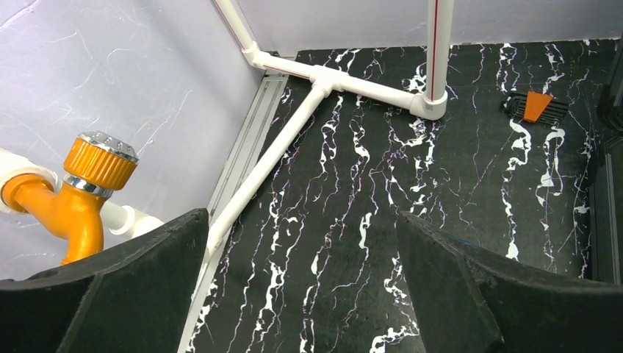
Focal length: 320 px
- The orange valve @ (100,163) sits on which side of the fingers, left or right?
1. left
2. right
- 1.
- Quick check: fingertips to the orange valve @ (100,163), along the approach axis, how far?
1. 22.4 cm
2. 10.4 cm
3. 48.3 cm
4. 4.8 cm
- 4.
